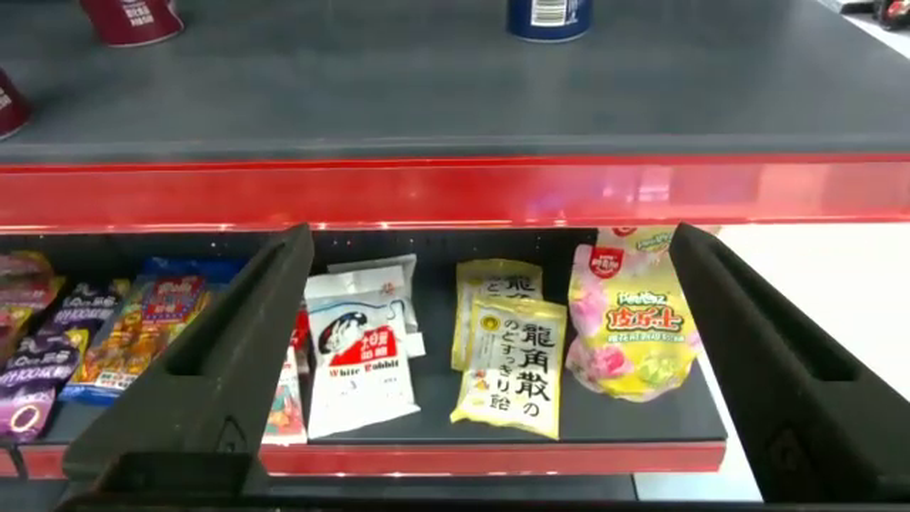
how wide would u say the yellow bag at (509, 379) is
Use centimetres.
11.7 cm
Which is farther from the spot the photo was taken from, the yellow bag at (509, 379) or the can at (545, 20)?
the yellow bag
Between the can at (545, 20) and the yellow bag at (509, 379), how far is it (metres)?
0.410 m
